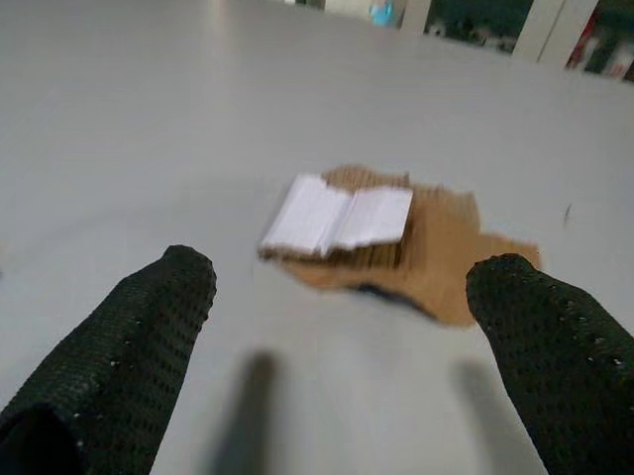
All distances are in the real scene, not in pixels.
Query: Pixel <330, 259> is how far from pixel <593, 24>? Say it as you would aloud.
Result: one thousand one hundred forty-one millimetres
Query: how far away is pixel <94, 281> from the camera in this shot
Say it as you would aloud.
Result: one hundred fifty-four millimetres
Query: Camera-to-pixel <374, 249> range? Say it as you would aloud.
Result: one hundred seventy-seven millimetres
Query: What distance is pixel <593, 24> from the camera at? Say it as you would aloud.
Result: nine hundred fifty-eight millimetres
